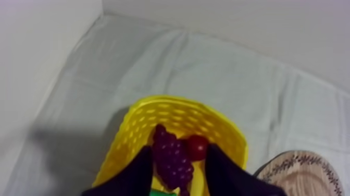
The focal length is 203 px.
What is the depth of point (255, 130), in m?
0.40
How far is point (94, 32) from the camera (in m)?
0.47
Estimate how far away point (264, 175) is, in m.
0.35
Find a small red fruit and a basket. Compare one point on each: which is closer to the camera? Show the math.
Small red fruit: pixel (197, 147), depth ≈ 33.6 cm
Basket: pixel (131, 130), depth ≈ 29.7 cm
Compare the depths: 29.7 < 33.6
Answer: basket
